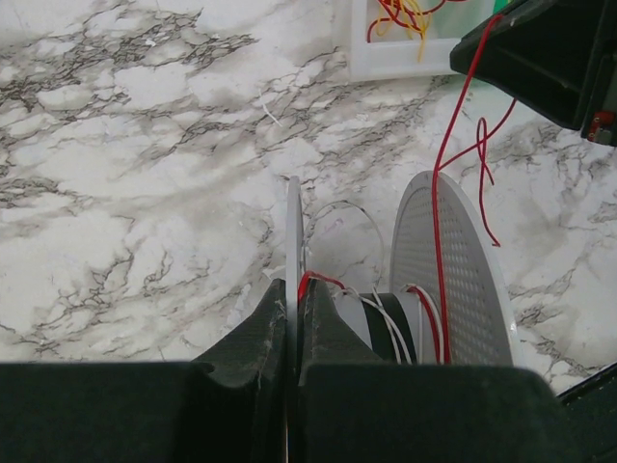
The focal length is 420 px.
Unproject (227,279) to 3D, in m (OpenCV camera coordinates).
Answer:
(-0.061, 0.036, 0.314)

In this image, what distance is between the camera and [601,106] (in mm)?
170

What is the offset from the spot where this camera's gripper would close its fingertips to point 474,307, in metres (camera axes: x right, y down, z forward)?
(0.064, 0.008, 0.003)

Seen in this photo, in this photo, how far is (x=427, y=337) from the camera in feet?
0.616

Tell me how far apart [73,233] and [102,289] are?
4.8 centimetres

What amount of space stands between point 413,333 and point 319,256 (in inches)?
5.65

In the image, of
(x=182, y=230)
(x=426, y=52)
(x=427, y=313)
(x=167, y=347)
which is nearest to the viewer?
(x=427, y=313)

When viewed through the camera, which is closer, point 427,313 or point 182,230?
point 427,313

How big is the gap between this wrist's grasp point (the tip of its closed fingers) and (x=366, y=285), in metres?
0.185

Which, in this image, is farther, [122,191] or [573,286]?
[573,286]

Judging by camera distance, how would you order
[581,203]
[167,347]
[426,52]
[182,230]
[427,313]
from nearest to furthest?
[427,313], [167,347], [182,230], [426,52], [581,203]

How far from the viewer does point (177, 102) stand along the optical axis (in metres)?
0.348

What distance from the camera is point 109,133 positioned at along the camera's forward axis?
0.334 metres

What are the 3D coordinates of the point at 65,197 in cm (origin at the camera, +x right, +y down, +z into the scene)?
(-18.2, -2.6, 31.5)

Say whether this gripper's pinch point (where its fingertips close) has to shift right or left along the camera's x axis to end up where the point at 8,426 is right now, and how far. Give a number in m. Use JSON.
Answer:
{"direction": "left", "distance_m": 0.020}

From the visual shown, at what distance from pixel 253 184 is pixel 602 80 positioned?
23.9cm

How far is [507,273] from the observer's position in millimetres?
344

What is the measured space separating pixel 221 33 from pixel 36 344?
11.34 inches

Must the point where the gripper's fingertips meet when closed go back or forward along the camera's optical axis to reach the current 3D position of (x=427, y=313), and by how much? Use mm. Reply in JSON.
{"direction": "forward", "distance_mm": 43}

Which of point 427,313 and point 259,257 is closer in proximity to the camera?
point 427,313

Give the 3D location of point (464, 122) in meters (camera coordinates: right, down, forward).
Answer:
(0.144, -0.101, 0.380)

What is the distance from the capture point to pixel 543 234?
359 mm

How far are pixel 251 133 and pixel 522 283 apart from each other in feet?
0.850

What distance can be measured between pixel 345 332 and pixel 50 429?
69mm

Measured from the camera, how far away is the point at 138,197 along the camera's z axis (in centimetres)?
32.2

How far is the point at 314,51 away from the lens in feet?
1.248

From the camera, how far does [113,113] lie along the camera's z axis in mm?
339
